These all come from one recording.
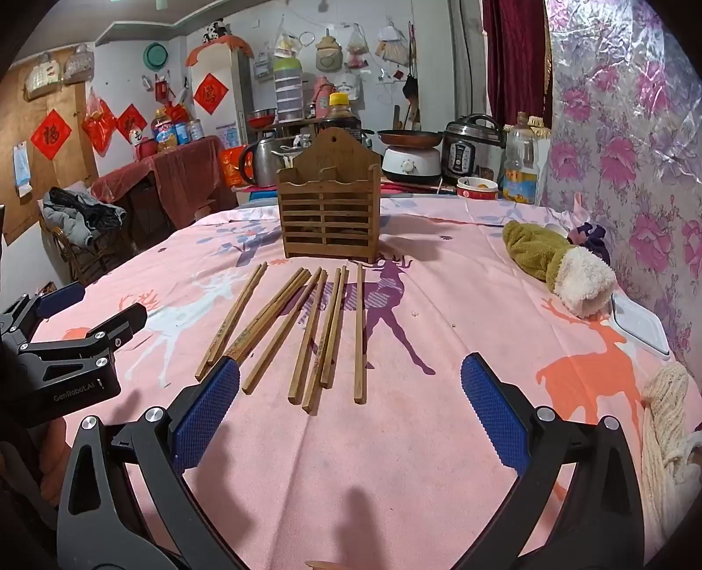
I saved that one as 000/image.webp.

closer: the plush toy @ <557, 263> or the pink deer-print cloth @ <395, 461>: The pink deer-print cloth
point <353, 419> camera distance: 172 millimetres
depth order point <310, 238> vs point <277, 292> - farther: Point <310, 238>
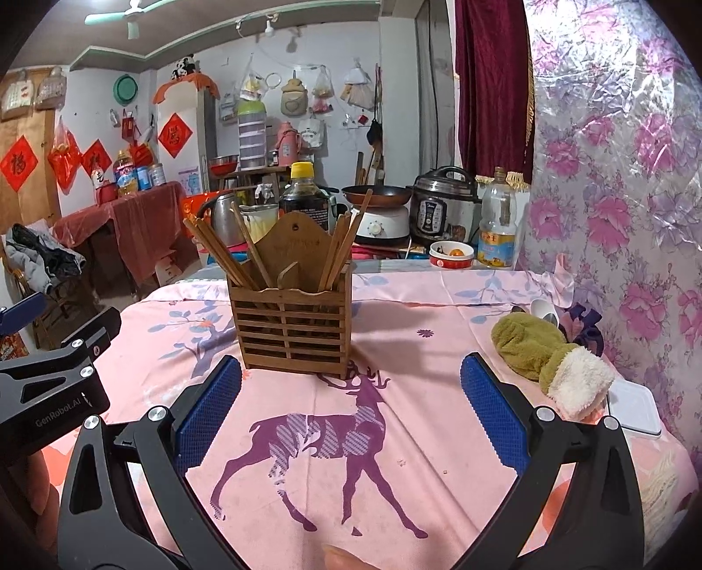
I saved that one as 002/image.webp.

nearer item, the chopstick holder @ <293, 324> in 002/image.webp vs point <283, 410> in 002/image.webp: Point <283, 410> in 002/image.webp
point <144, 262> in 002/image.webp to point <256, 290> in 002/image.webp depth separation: 1148 millimetres
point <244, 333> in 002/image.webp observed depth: 324 millimetres
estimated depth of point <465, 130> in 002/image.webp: 898 millimetres
